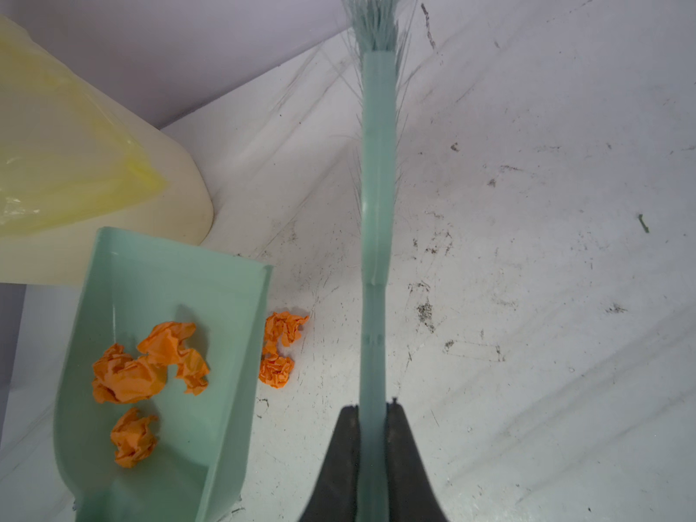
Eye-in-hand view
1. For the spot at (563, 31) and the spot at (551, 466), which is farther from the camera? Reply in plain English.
The spot at (563, 31).
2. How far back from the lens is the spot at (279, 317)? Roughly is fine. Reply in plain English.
I'd estimate 0.35 m.
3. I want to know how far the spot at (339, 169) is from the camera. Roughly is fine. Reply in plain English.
Somewhere near 0.37 m.
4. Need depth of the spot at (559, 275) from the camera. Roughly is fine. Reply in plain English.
I'd estimate 0.25 m.
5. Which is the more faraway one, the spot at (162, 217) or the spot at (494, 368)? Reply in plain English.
The more distant is the spot at (162, 217).
